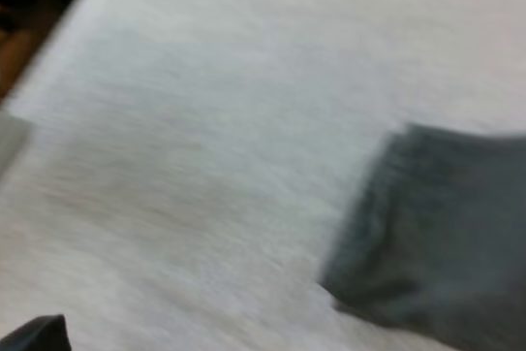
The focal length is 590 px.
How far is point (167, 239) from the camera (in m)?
0.54
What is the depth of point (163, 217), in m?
0.56
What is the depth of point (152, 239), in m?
0.55
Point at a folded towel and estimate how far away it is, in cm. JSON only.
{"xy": [461, 266], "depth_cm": 40.1}
